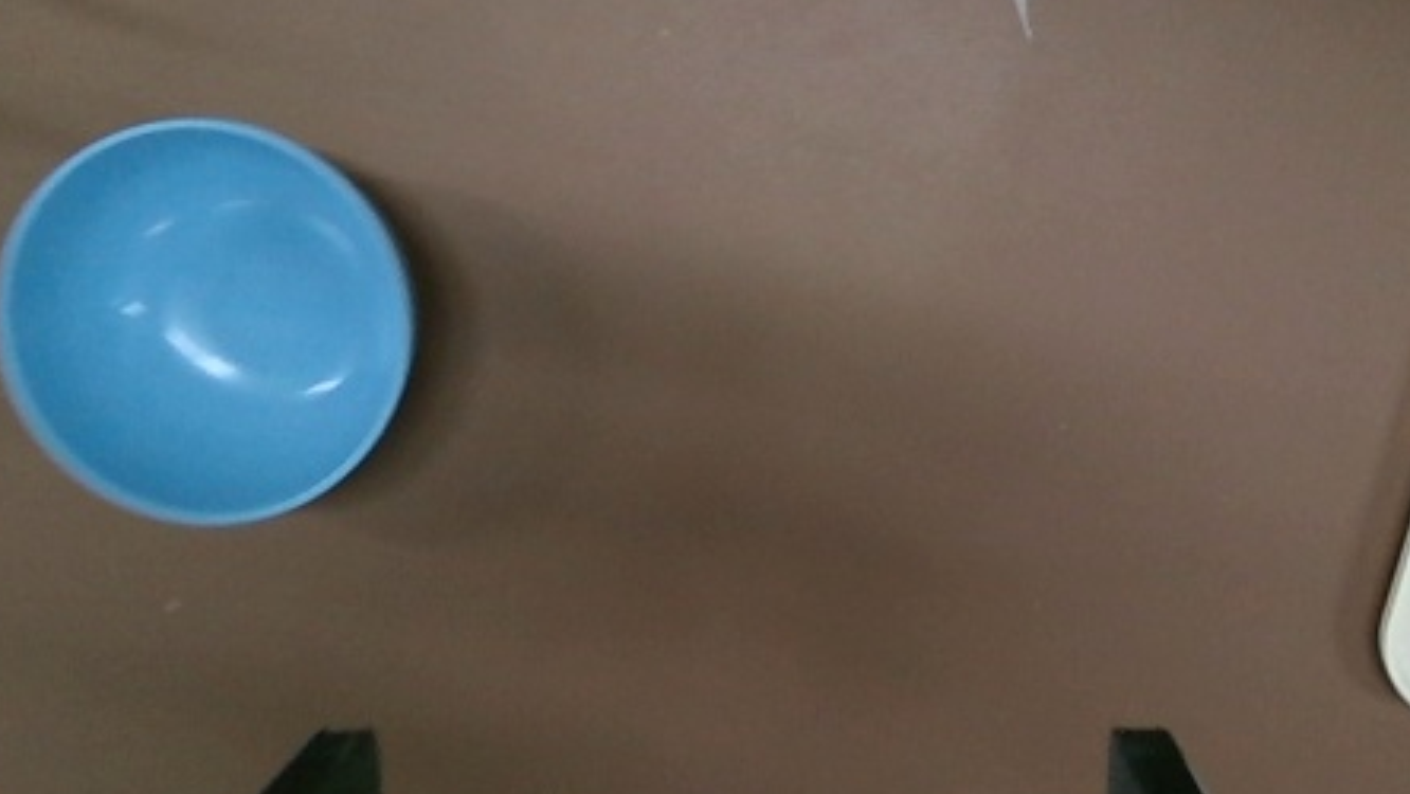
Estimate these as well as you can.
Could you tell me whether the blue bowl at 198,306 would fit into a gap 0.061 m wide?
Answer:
No
